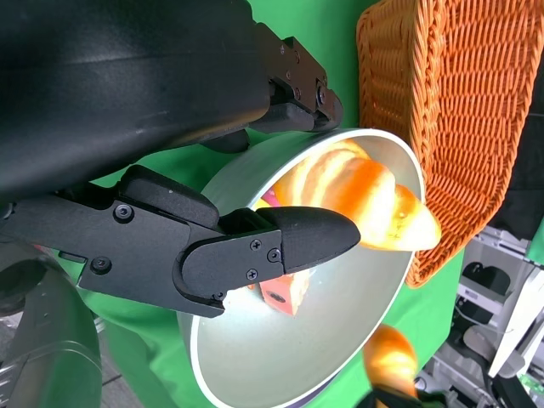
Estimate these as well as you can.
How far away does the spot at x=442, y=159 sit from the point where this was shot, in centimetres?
40.6 centimeters.
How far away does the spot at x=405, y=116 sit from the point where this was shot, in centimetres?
25.0 centimeters.
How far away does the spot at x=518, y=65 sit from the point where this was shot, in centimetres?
31.8 centimeters.
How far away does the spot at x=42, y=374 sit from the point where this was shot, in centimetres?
36.1 centimeters.
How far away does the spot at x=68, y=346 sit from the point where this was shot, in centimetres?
39.5 centimeters.
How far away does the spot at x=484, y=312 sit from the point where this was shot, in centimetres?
127.8 centimeters.
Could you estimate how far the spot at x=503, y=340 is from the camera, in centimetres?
117.1 centimeters.
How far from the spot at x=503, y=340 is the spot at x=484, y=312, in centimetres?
12.5 centimeters.
